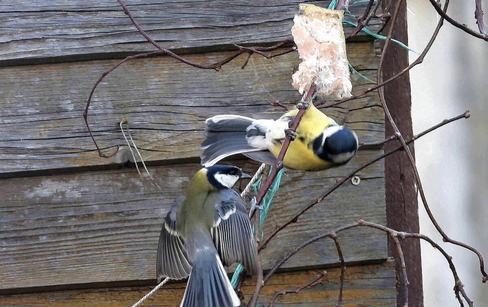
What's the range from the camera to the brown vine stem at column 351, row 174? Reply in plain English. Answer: Measured from the camera, the brown vine stem at column 351, row 174 is 60.6cm away.
